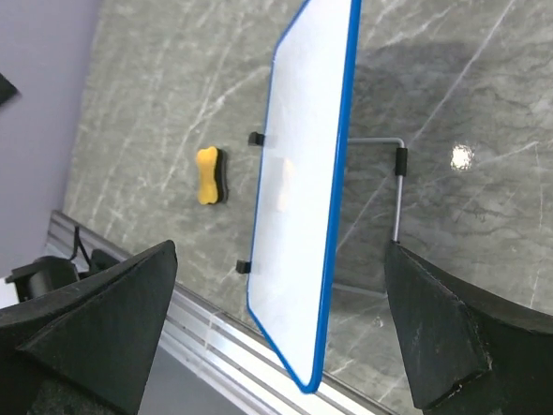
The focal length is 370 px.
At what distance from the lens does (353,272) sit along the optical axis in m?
0.370

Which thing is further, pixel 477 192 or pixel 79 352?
pixel 477 192

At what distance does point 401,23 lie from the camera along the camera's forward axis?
0.353 metres

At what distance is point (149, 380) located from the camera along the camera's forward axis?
1.836ft

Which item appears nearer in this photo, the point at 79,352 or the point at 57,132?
the point at 79,352

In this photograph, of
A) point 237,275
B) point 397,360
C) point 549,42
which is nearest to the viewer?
point 549,42

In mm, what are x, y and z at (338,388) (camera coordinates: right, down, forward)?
(64, 185, 374)

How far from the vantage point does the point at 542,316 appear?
2.97 inches

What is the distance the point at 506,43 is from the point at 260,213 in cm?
27.5

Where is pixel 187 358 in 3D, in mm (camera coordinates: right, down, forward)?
(-121, 207, 509)

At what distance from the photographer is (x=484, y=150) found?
30.5 cm

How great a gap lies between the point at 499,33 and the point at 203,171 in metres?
0.351

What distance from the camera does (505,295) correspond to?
0.290 metres

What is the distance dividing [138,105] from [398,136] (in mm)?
447

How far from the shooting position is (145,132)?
59.7cm

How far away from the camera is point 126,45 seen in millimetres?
648

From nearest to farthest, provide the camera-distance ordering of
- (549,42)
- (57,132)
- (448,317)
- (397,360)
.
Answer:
(448,317) → (549,42) → (397,360) → (57,132)

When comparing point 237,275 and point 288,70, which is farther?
point 237,275

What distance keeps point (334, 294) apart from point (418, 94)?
8.48 inches

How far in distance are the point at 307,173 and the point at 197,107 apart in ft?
1.040

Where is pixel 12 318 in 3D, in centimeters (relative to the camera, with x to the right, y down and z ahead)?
(-5.3, 2.2, 7.6)

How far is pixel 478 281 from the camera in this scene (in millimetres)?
302

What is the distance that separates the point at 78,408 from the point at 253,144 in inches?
14.13
